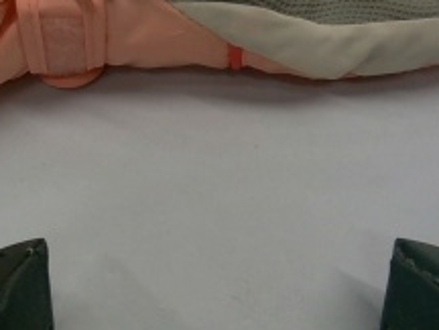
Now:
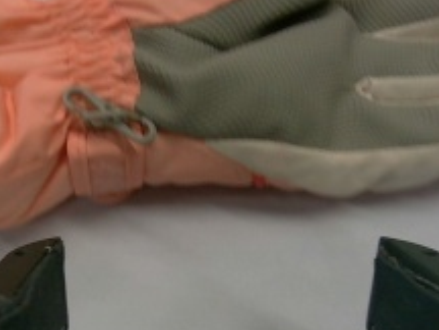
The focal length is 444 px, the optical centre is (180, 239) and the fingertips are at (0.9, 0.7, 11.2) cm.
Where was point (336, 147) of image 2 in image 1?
[321, 15]
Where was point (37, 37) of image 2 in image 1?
out of view
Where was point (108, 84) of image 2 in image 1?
out of view
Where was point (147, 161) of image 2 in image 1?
[109, 22]
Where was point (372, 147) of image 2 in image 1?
[361, 17]
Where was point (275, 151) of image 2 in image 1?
[253, 14]
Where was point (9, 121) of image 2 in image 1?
out of view
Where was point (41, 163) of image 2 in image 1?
out of view
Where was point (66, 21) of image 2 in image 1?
out of view
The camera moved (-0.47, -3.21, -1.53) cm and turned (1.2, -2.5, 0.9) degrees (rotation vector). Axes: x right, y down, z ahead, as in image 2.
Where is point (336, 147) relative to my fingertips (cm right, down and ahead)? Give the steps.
In image 1: (321, 15)
Lens distortion: small
Corrected for the turn = (321, 15) rotated by (-1.2, 2.5, -0.9) degrees = (338, 21)
Shift in y = 21 - 147 = -126 px
Pixels from centre = 21 - 239 = -218 px
Depth = (focal length * move down - pixels from centre * move ahead) / shift = (444 * (-3.21) - (-218) * (-1.53)) / (-126) = (-1425.24 - 333.54) / (-126) = -1758.78 / (-126) = 14.0 cm
Right of the camera = (x - centre x) * depth / focal length = (336 - 180) * 14.0 / 444 = 4.9 cm
Down from the camera = (y - centre y) * depth / focal length = (147 - 239) * 14.0 / 444 = -2.9 cm
From the fingertips = (right, down, depth) - fingertips = (4.9, -2.9, 14.0) - (0.9, 0.7, 11.2) = (4.0, -3.6, 2.8) cm
Between the fingers? no
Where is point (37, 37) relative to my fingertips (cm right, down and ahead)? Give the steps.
In image 1: out of view, so can't triangulate
Depth: about 13.6 cm
Right of the camera = (x - centre x) * depth / focal length = (37 - 180) * 13.6 / 444 = -4.4 cm
Down from the camera = (y - centre y) * depth / focal length = (37 - 239) * 13.6 / 444 = -6.2 cm
From the fingertips = (right, down, depth) - fingertips = (-4.4, -6.2, 13.6) - (0.9, 0.7, 11.2) = (-5.3, -6.9, 2.4) cm
Between the fingers? no
